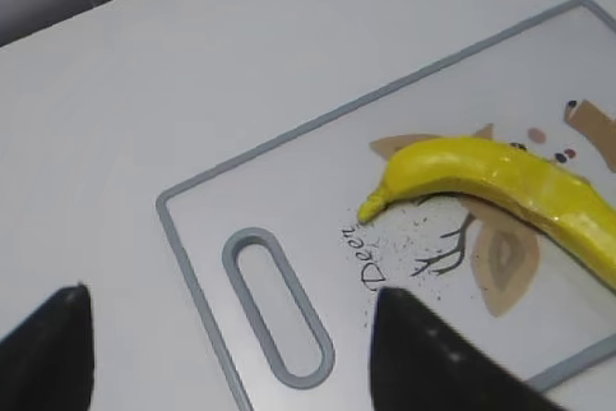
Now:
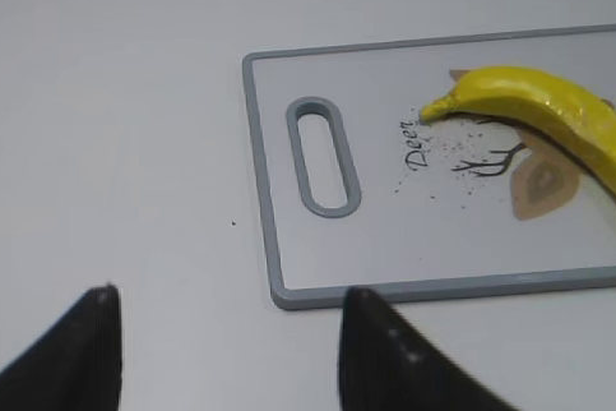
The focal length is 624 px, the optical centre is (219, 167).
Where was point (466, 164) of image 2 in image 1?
[422, 262]
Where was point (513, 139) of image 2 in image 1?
[459, 213]
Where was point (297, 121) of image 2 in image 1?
[238, 265]
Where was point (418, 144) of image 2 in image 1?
[369, 254]
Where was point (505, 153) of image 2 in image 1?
[457, 234]
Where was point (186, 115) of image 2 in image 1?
[120, 297]
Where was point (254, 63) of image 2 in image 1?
[168, 203]
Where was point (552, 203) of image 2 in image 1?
[522, 284]
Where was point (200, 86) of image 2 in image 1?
[122, 251]
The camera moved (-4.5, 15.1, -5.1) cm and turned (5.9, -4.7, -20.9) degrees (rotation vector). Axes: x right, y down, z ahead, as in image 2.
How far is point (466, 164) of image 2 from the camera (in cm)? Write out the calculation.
In image 1: (422, 262)
Lens distortion: small
With the camera's turn undone = (422, 262) rotated by (-5.9, 4.7, 20.9) degrees = (423, 412)
Disparity in y = 412 - 164 = 248 px
Pixels from centre = 412 - 167 = 245 px
Depth = (focal length · move down - pixels from centre · move ahead) / disparity = (624 · 15.1 - 245 · (-5.1)) / 248 = (9422.4 - (-1249.5)) / 248 = 10671.9 / 248 = 43.0 cm
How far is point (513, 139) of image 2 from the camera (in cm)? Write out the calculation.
In image 1: (459, 213)
Lens distortion: small
With the camera's turn undone = (459, 213) rotated by (-5.9, 4.7, 20.9) degrees = (478, 377)
Disparity in y = 377 - 139 = 238 px
Pixels from centre = 377 - 167 = 210 px
Depth = (focal length · move down - pixels from centre · move ahead) / disparity = (624 · 15.1 - 210 · (-5.1)) / 238 = (9422.4 - (-1071)) / 238 = 10493.4 / 238 = 44.1 cm
